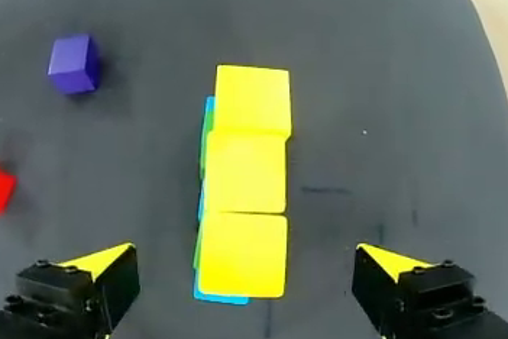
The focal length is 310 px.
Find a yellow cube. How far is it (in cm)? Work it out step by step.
Pixel: (242, 252)
Edges: (200, 253), (286, 257)
Size in the image = √((286 − 200)² + (257 − 253)²) = 86 px
True size ≈ 3.0 cm
Distance = focal length × true size / size in the image = 310 × 3.0 / 86 = 10.8 cm
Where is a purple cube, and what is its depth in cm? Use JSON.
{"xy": [75, 61], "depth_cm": 17.8}
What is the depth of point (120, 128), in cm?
19.9
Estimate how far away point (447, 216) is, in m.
0.218
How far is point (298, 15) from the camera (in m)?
0.257
